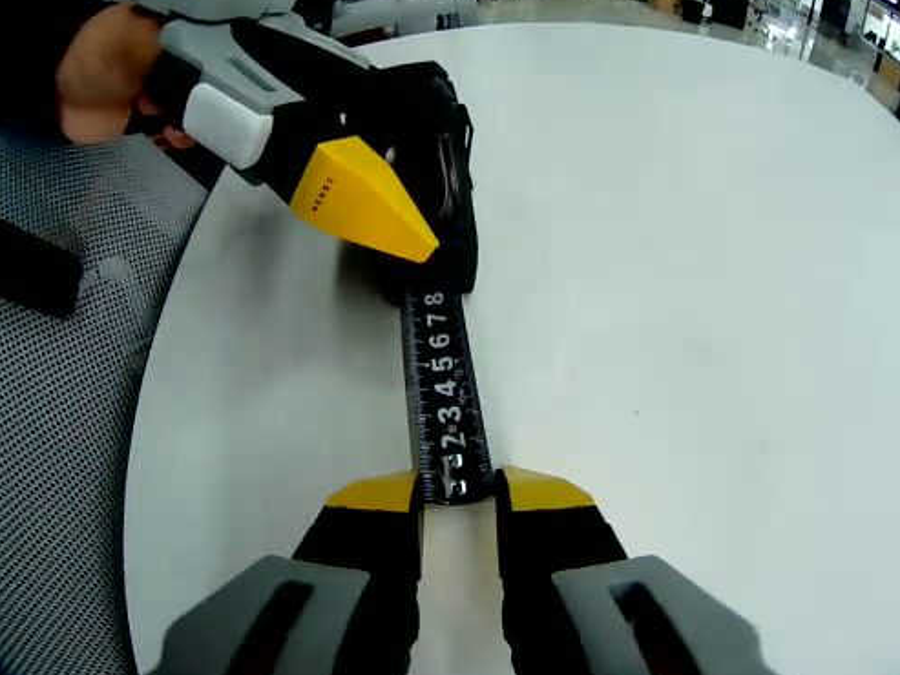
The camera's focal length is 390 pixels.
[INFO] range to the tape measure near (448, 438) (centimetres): 12.0
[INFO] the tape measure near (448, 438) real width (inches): 0.9
